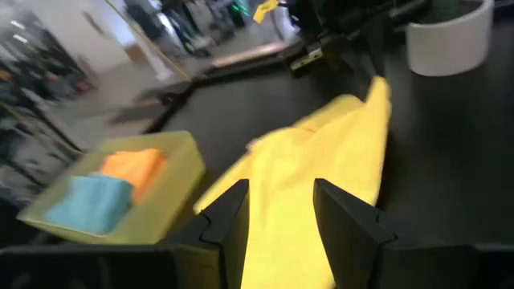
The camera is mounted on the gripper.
Q1. 30 cm forward along the gripper axis — would that still leave it short of the cloth at (322, 160)?
1: Yes 2: No
A1. 2

Q2. Identify whether the cloth at (322, 160) is left or right of the gripper in the image.
1: right 2: left
A2. 1

